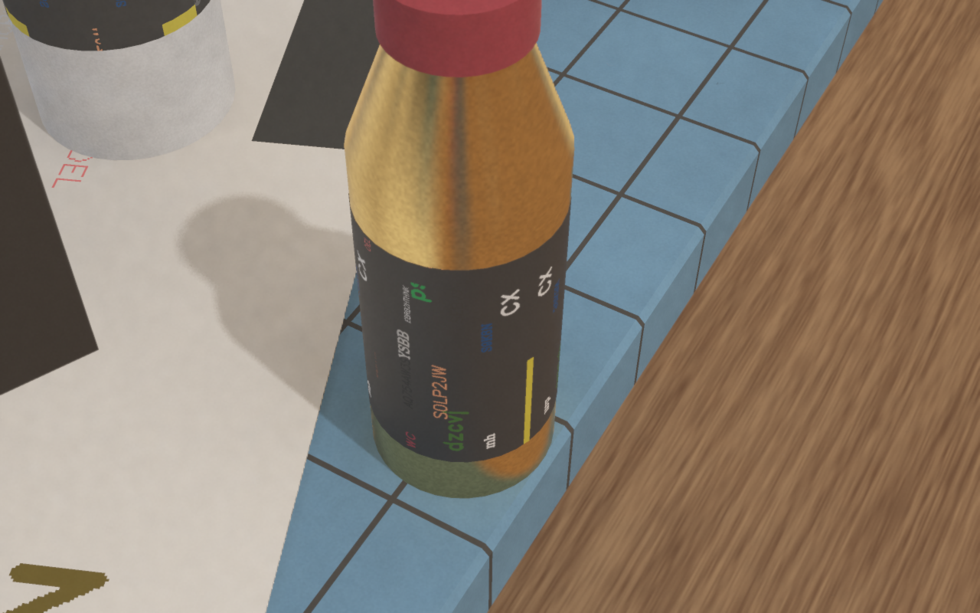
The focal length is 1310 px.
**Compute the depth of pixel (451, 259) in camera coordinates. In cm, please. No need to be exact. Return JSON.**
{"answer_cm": 25}

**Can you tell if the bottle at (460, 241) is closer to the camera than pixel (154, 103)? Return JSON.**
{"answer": true}

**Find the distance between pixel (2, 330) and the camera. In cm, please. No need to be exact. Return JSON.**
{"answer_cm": 17}

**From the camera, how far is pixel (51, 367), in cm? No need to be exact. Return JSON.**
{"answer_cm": 18}

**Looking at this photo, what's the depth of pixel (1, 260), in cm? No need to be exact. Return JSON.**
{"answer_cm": 16}

